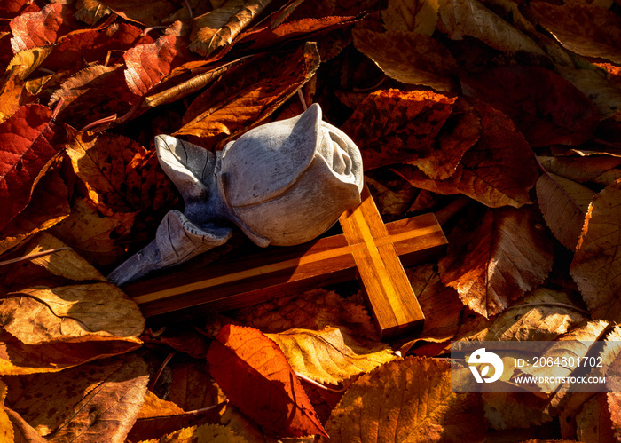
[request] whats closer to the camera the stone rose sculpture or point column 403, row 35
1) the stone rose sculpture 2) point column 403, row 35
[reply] 1)
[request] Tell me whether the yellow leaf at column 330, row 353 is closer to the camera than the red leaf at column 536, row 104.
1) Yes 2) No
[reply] 1)
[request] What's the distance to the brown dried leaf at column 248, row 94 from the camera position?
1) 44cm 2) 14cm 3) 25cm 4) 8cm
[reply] 1)
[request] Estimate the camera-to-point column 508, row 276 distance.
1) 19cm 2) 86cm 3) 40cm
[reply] 3)
